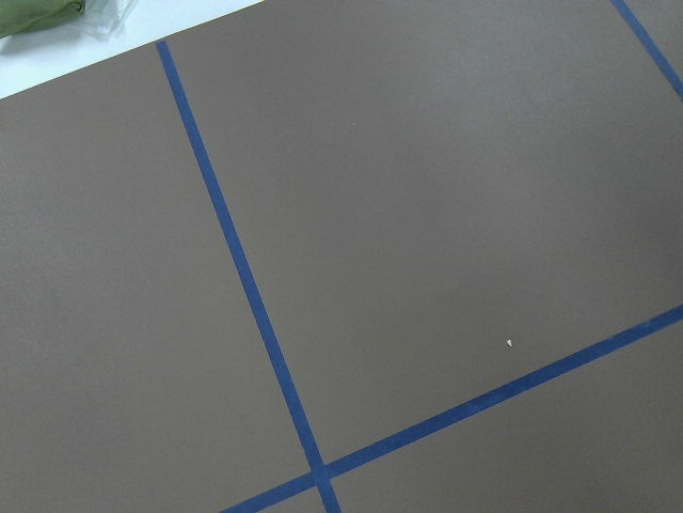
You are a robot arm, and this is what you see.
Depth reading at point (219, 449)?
Roughly 0.355 meters
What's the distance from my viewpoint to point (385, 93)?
Roughly 0.430 meters
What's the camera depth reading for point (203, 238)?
Roughly 0.399 meters
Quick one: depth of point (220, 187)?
Roughly 0.411 meters
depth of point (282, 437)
Roughly 0.355 meters
